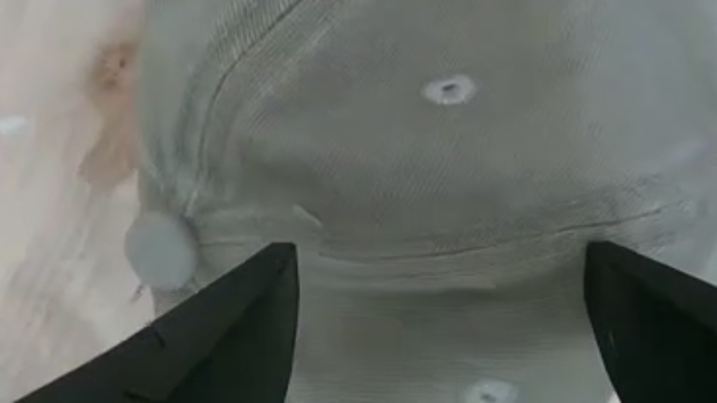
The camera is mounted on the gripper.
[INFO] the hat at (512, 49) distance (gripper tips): 4.9 centimeters
